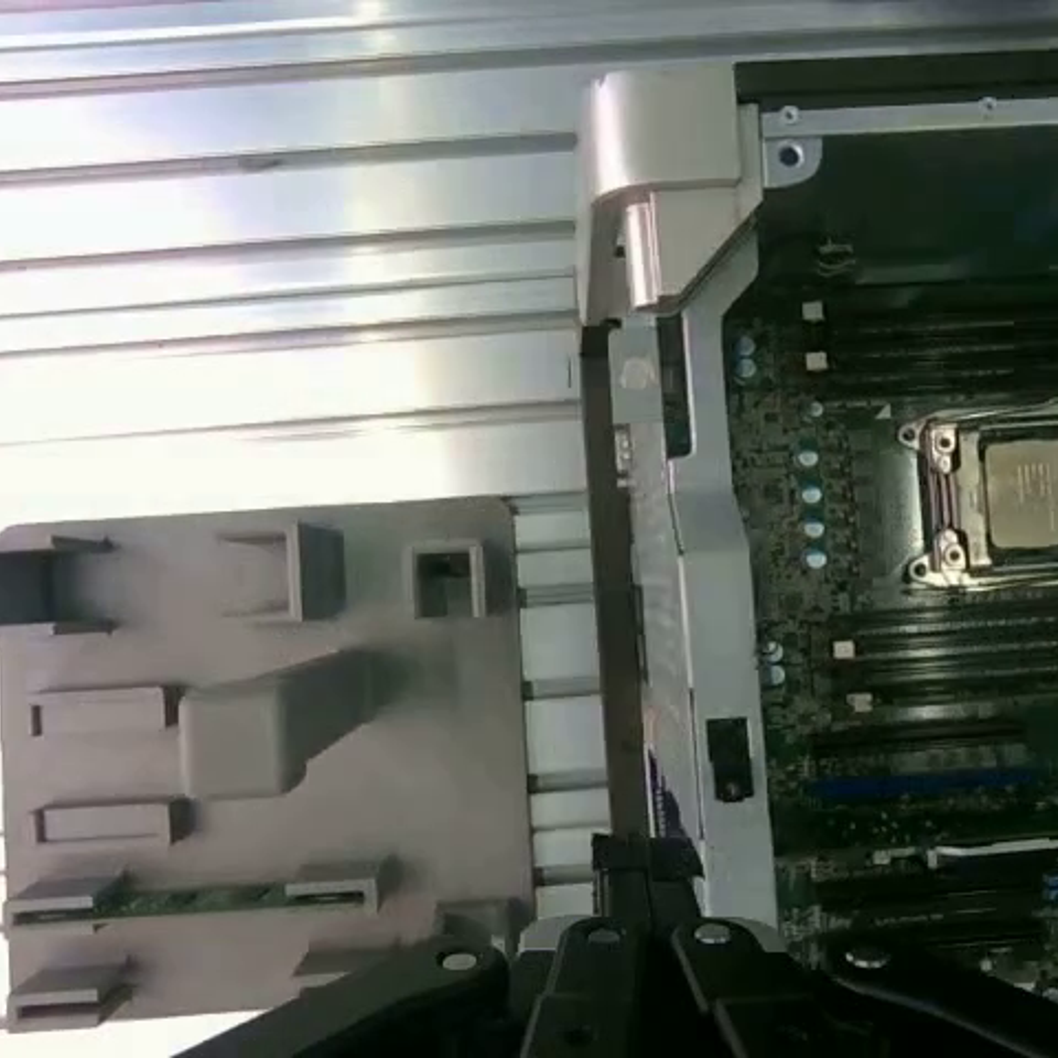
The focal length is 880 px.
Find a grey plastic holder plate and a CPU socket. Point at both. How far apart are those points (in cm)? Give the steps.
Grey plastic holder plate: at (417, 794), depth ≈ 36.2 cm
CPU socket: at (1023, 483), depth ≈ 35.5 cm
Difference in the image plane ≈ 28.0 cm
Depth difference = 36.2 - 35.5 = 0.7 cm
Total distance = sqrt(difference in the image plane^2 + depth difference^2) = sqrt(28.0^2 + 0.7^2) = 28.0 cm
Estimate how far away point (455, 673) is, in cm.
36.5
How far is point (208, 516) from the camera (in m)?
0.36
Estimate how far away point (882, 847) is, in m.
0.30
